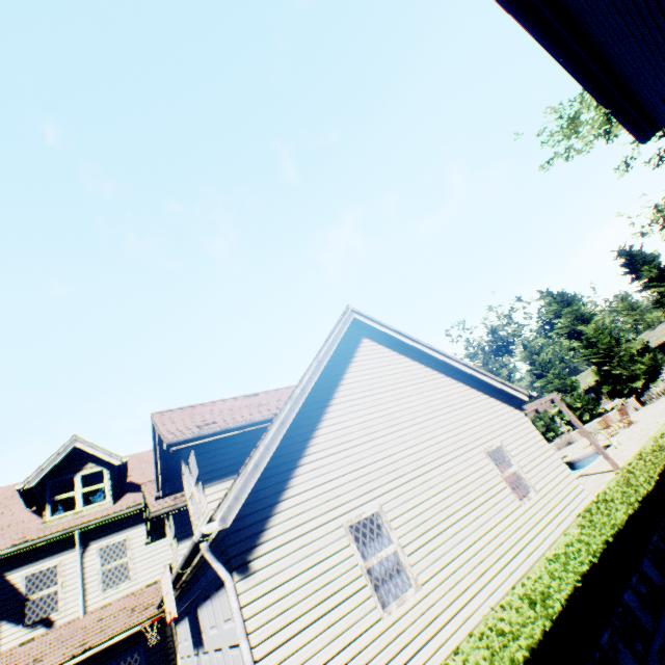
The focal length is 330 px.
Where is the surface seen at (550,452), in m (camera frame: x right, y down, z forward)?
(6.95, 3.83, 10.61)

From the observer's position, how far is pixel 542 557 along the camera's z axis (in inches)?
304

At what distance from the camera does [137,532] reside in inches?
509

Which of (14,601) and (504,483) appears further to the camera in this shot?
(14,601)

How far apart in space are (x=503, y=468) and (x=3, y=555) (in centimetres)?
1613

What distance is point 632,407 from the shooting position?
92.4ft

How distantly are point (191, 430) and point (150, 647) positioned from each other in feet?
31.3

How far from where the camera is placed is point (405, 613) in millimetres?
5855

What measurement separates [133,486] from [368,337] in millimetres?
12894

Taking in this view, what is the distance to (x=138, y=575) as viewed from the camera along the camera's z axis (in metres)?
12.2

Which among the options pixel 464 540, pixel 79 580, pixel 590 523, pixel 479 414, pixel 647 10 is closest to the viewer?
pixel 647 10

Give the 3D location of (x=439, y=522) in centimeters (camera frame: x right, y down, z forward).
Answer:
(234, 417, 732)

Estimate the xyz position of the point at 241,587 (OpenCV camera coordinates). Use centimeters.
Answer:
(-141, 395, 515)

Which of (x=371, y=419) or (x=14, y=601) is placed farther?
(x=14, y=601)

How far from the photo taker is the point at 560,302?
34344 millimetres

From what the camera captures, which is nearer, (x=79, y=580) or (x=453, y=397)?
(x=453, y=397)

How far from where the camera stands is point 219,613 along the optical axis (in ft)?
20.8

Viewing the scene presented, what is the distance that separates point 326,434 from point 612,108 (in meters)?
9.33

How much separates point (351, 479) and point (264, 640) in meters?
2.99

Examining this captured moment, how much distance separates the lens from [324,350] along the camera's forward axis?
8664 mm

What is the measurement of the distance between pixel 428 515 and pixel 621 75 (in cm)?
954

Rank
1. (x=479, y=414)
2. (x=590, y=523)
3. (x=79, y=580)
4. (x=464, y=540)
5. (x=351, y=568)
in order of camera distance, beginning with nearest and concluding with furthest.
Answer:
1. (x=351, y=568)
2. (x=464, y=540)
3. (x=590, y=523)
4. (x=479, y=414)
5. (x=79, y=580)

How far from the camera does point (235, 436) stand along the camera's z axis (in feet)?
26.9
